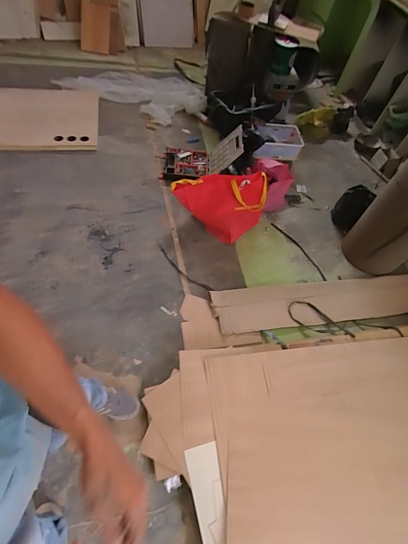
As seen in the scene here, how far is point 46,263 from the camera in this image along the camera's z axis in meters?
1.547

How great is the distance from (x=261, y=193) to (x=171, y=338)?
0.877 m

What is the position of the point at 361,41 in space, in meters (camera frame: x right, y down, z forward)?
(1.107, -1.620, 2.100)

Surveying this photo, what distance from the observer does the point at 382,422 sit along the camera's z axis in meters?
1.233

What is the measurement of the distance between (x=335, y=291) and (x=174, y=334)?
2.898ft

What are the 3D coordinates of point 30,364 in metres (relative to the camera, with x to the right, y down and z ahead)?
(-0.210, 0.111, 0.361)

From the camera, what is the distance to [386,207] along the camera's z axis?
1434 millimetres

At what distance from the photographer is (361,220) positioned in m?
1.630

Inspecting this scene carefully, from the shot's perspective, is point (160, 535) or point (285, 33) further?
point (285, 33)

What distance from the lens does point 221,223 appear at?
170.0 cm

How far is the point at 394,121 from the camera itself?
6.670ft

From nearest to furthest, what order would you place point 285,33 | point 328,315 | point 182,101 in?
1. point 328,315
2. point 285,33
3. point 182,101

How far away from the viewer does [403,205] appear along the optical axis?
1361 millimetres

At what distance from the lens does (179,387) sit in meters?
1.232

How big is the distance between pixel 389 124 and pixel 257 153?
95.7 cm

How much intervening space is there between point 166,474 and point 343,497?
0.635m

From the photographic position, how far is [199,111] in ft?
7.156

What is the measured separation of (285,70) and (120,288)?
171.1 centimetres

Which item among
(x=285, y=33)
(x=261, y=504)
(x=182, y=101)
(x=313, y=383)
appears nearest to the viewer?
(x=261, y=504)

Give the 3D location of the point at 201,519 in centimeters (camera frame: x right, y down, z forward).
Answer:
(-1.0, 84.3, 101.8)

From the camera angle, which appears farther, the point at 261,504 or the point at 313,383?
the point at 313,383

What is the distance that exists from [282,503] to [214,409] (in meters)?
0.369

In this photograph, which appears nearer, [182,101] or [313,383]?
[313,383]
